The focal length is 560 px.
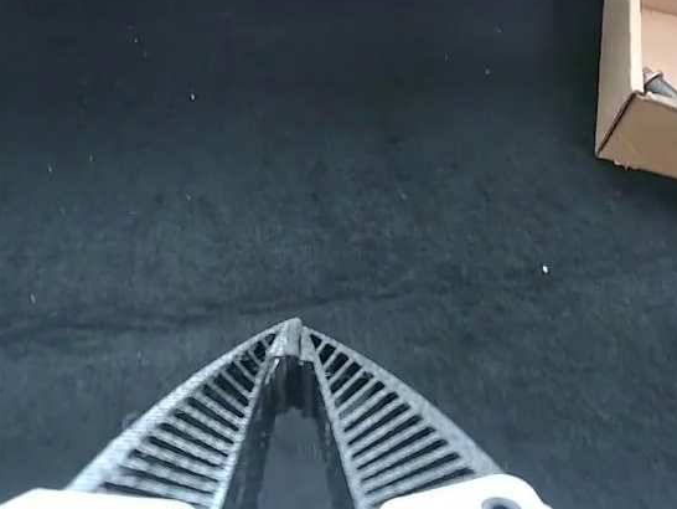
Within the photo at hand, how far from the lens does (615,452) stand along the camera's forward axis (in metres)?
0.19

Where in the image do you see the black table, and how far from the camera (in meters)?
(269, 139), 0.259 meters

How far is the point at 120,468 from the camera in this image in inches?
3.39

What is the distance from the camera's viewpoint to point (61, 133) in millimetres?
252

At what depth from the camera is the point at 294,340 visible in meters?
0.12

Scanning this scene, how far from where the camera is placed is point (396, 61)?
0.30 meters

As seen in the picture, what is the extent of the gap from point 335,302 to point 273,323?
0.03 meters

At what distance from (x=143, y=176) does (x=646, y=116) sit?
217 mm

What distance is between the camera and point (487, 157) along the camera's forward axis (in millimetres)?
263

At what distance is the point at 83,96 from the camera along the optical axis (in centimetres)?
26.6

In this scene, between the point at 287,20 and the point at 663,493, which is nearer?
the point at 663,493

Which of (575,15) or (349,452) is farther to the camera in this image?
(575,15)

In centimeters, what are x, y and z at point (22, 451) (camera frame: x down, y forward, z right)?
(6.2, 18.0, -9.9)

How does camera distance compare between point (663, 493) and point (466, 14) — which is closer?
point (663, 493)

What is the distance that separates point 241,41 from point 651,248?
0.22 meters

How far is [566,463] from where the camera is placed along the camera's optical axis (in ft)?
0.61

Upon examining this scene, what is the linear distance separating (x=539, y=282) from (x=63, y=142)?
211 mm

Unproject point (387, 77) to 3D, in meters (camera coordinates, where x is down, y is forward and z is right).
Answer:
(-0.092, 0.292, 0.025)
